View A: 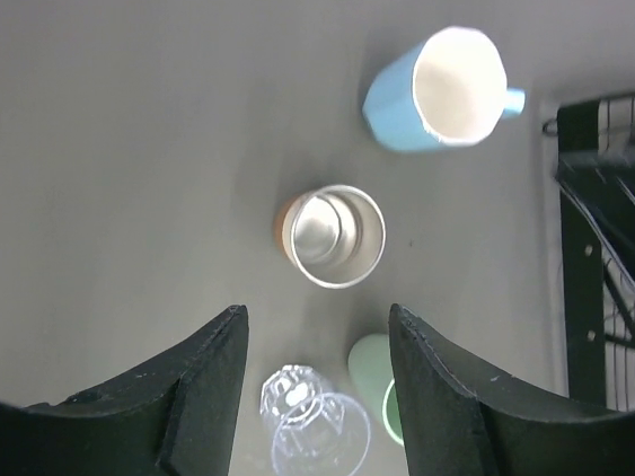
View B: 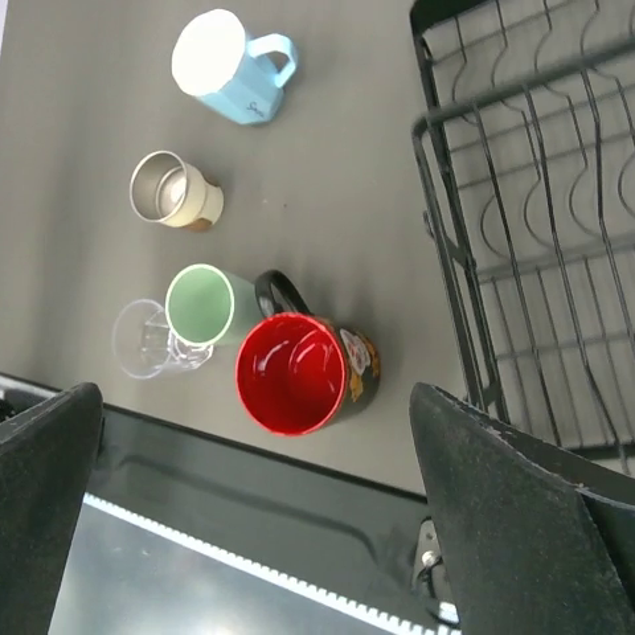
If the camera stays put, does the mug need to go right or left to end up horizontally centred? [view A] left
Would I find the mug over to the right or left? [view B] left
